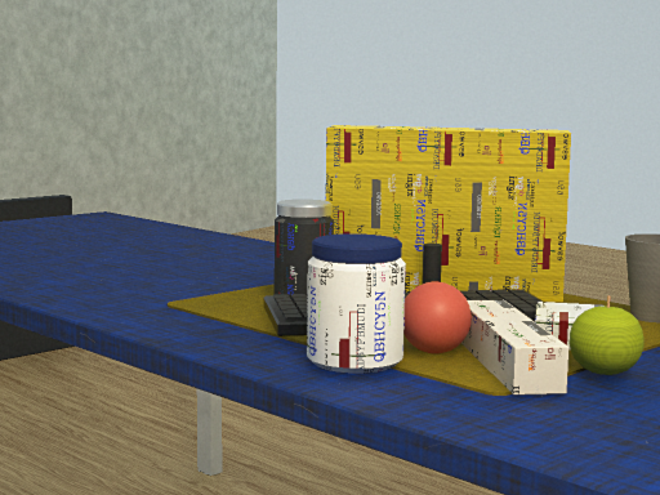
Of point [353, 313] and the cylinder at pixel [432, 262], the camera is farther from the cylinder at pixel [432, 262].
Of point [584, 373] and the jar at pixel [297, 241], the camera is farther from the jar at pixel [297, 241].
Of point [557, 263] and point [503, 383], the camera is farther from point [557, 263].
Of point [299, 494] and the cup at pixel [656, 276], the camera is farther from point [299, 494].
Of point [393, 231] and point [264, 249], the camera is farther from point [264, 249].
